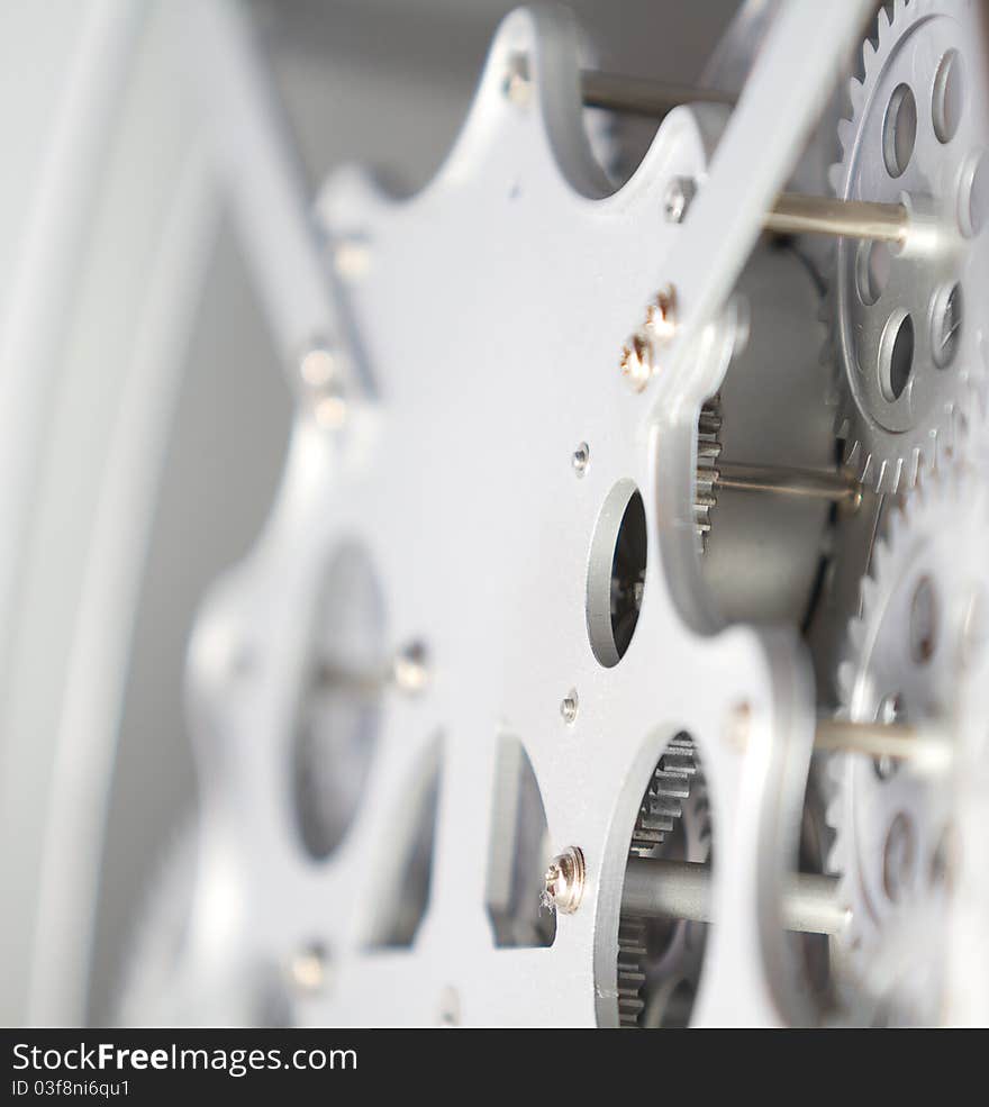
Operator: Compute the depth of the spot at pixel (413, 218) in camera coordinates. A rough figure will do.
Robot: Approx. 37 centimeters
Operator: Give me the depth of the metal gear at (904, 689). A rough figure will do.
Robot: Approx. 28 centimeters
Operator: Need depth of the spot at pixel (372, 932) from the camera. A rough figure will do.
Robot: Approx. 37 centimeters
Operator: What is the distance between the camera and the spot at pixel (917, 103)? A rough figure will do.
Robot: Approx. 28 centimeters
